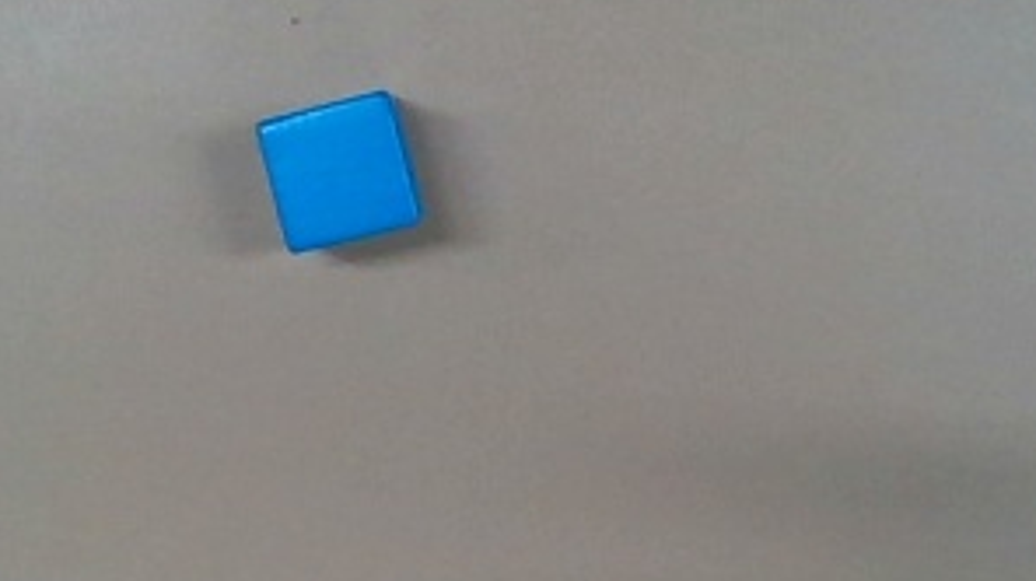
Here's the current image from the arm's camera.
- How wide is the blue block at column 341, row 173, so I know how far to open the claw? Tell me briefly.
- That'd be about 4.9 centimetres.
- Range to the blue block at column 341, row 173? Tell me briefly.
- Around 48.9 centimetres.
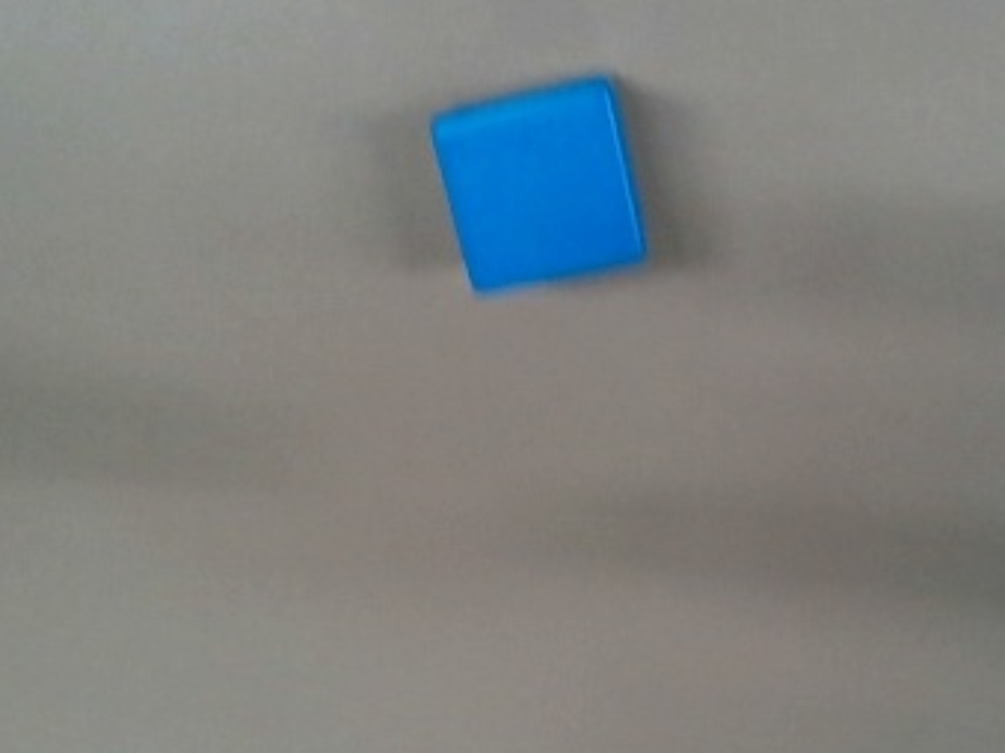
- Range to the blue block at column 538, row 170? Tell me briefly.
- Around 30.9 centimetres.
